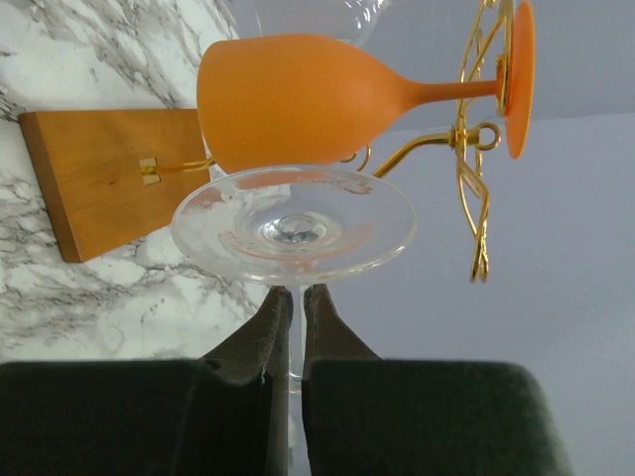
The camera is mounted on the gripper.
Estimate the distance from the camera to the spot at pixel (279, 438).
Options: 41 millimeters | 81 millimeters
81 millimeters
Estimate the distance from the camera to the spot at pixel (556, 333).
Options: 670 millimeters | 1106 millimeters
670 millimeters
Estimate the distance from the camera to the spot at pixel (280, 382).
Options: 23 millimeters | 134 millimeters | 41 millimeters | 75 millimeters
75 millimeters
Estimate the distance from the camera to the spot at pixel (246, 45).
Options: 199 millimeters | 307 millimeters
199 millimeters
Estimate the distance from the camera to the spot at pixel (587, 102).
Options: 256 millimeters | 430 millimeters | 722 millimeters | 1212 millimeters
722 millimeters
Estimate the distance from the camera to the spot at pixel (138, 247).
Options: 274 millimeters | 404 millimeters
404 millimeters
